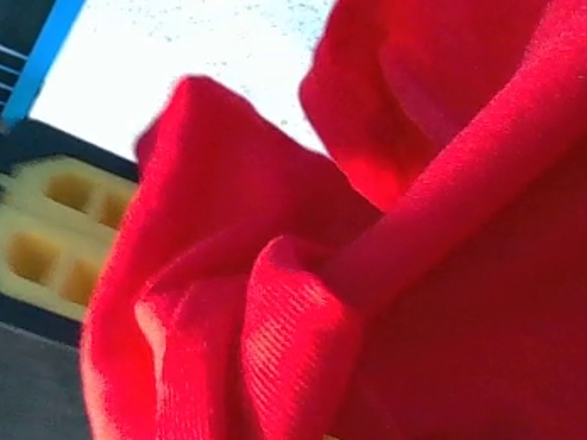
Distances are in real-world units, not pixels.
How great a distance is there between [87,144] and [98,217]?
1.9cm

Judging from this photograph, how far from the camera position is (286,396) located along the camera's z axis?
7.0 cm

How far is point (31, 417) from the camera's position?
0.130m

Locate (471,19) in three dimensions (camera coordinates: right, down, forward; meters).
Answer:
(0.058, -0.067, 0.223)

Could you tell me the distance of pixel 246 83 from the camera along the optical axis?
1.230 ft

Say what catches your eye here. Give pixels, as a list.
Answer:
- cloth [249,369]

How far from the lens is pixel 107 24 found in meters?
0.515

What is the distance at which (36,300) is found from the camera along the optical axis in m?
0.116

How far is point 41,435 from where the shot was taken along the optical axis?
0.442ft

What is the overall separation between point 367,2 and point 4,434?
0.188 meters

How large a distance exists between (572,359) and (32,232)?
12.8 centimetres

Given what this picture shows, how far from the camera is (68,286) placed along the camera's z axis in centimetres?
12.3

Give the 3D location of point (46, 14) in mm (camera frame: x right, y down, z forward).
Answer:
(-245, -204, 631)

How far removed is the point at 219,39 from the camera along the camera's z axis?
404 mm
